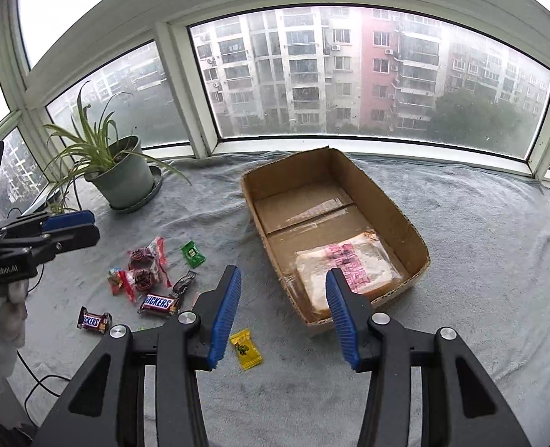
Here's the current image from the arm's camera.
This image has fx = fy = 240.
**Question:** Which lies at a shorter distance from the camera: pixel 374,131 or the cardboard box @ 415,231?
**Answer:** The cardboard box @ 415,231, it seems.

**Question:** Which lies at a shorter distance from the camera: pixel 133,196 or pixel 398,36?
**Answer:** Pixel 398,36, it seems.

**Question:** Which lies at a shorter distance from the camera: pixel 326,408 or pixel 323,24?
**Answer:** Pixel 326,408, it seems.

